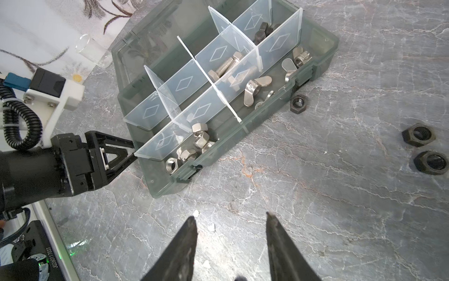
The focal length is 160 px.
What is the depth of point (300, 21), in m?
0.217
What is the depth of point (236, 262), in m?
0.199
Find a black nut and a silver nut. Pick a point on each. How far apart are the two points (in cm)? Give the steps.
Black nut: at (298, 105), depth ≈ 22.5 cm
Silver nut: at (201, 139), depth ≈ 23.8 cm
Offset across the image ≈ 14.6 cm
Depth offset = 23.8 − 22.5 = 1.3 cm
Total distance = √(offset across the image² + depth offset²) = √(14.6² + 1.3²) = 14.7 cm
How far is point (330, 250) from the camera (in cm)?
17.5
